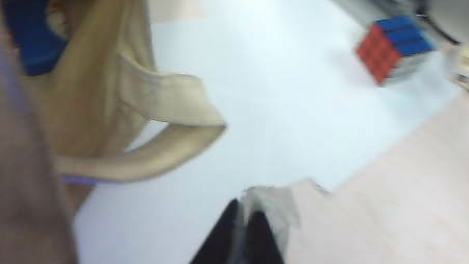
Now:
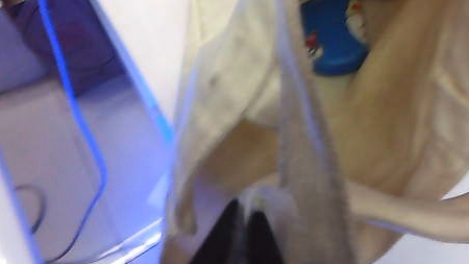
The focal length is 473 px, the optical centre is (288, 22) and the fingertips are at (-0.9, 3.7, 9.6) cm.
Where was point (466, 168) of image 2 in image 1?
[145, 123]
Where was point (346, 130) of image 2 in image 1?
[50, 117]
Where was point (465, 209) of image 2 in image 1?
[144, 155]
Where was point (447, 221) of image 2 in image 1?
[129, 167]
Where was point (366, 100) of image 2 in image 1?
[66, 87]
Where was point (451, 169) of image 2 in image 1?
[134, 126]
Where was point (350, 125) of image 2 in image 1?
[53, 112]
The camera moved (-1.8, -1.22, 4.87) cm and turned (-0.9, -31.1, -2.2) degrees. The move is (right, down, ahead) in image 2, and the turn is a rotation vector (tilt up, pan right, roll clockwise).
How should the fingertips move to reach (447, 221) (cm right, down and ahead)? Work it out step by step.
In image 1: (129, 167)
Lens distortion: small
With the camera's turn undone = (129, 167) rotated by (0.9, 31.1, 2.2) degrees = (388, 153)
Disparity in y = 153 - 221 = -68 px
Pixels from centre = 153 - 22 = 131 px
Depth = (focal length × move down - pixels from centre × move ahead) / disparity = (473 × (-1.22) - 131 × 4.87) / (-68) = (-577.06 - 637.97) / (-68) = -1215.03 / (-68) = 17.9 cm
Right of the camera = (x - centre x) × depth / focal length = (447 - 288) × 17.9 / 473 = 6.0 cm
Down from the camera = (y - centre y) × depth / focal length = (221 - 22) × 17.9 / 473 = 7.5 cm
From the fingertips = (right, down, depth) - fingertips = (6.0, 7.5, 17.9) - (-0.9, 3.7, 9.6) = (6.9, 3.8, 8.3) cm
Between the fingers? no
